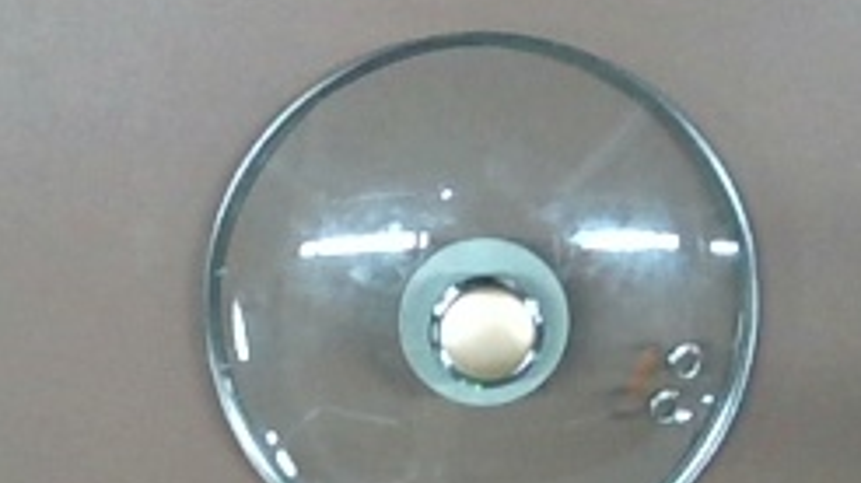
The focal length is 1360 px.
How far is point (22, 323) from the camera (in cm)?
60.9
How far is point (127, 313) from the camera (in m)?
0.61
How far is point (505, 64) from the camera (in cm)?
58.6
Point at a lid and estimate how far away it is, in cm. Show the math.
Location: (484, 278)
Edge pixels: (208, 302), (757, 302)
Size in pixels = 757 - 208 = 549 px
Physical size ≈ 24.1 cm
Distance = focal length * physical size / size in pixels = 1360 * 24.1 / 549 = 59.7 cm
